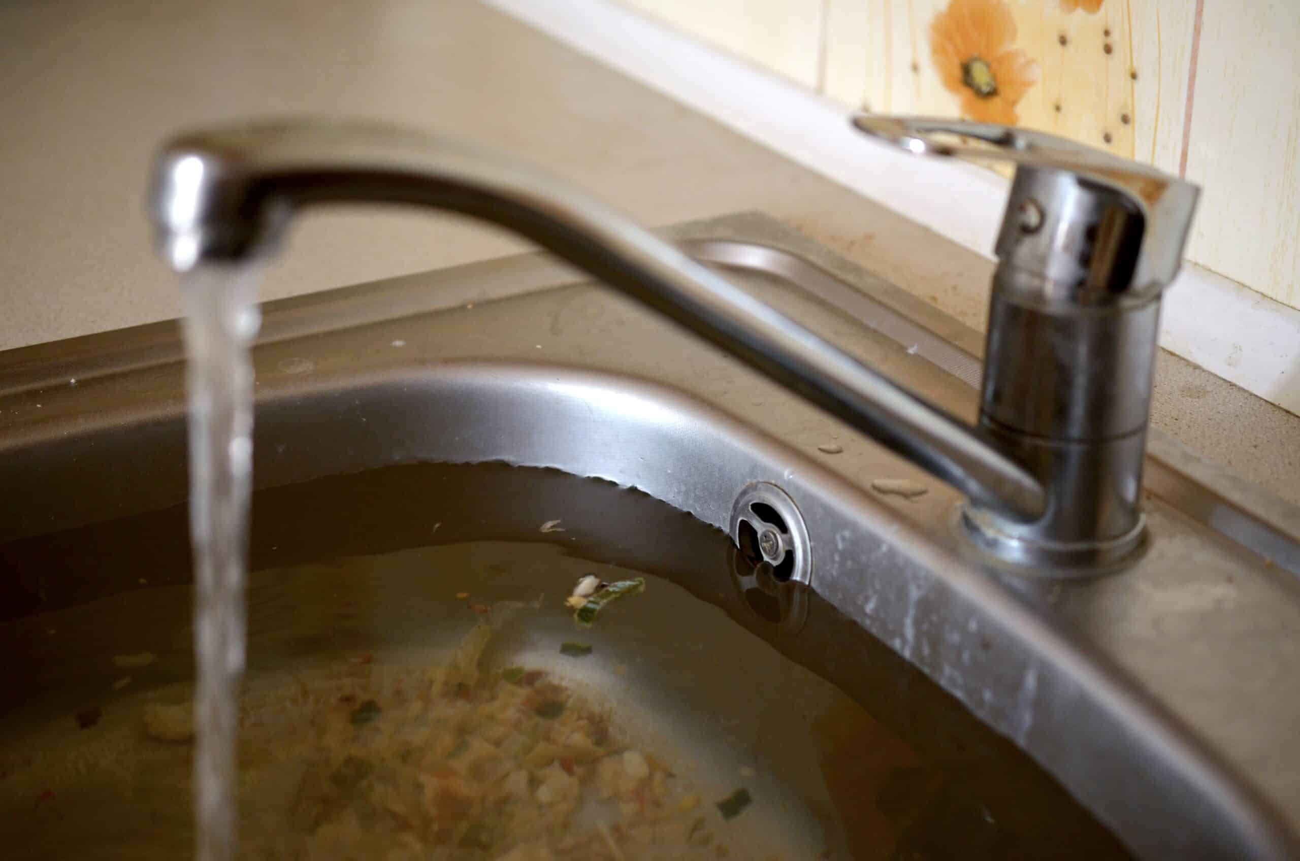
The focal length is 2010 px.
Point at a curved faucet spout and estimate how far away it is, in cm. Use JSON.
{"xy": [572, 225], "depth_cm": 44.6}
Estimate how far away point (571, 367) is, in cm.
69.5
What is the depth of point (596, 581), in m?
0.65
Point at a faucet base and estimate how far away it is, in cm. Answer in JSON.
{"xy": [1048, 550], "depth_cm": 57.0}
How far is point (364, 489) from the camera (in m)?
0.69
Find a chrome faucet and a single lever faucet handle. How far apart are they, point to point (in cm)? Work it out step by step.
Chrome faucet: pixel (1031, 358), depth ≈ 53.4 cm
Single lever faucet handle: pixel (1066, 207), depth ≈ 51.3 cm
Difference in the image plane ≈ 3.8 cm
Depth difference = 53.4 - 51.3 = 2.1 cm
Distance = √(difference in the image plane² + depth difference²) = √(3.8² + 2.1²) = 4.3 cm
